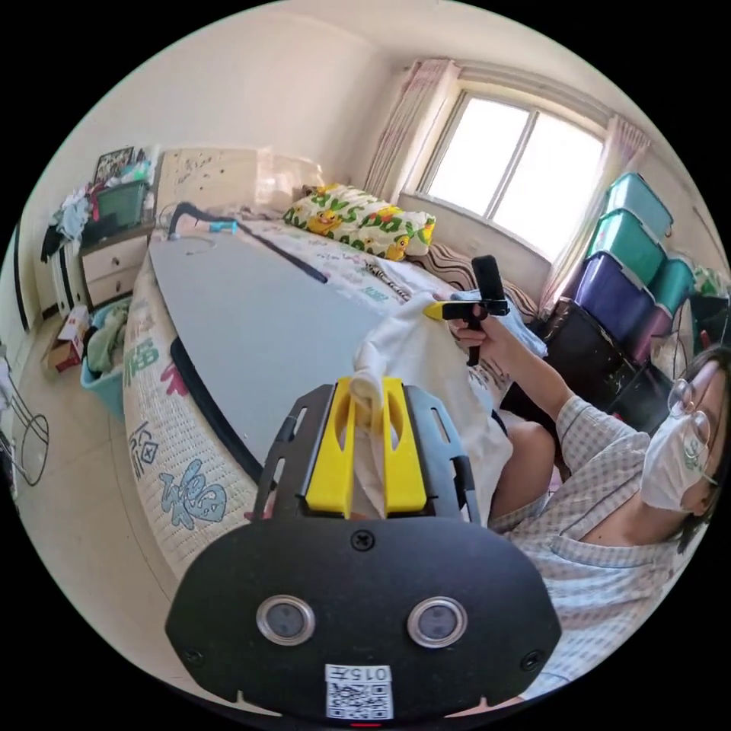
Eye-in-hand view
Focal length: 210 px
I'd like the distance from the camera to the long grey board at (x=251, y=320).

0.453m

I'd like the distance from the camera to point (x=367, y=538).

0.047m

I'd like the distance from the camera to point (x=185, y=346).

0.333m

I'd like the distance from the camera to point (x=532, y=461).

0.456m

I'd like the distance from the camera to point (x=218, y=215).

1.166m

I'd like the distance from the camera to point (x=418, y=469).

0.070m

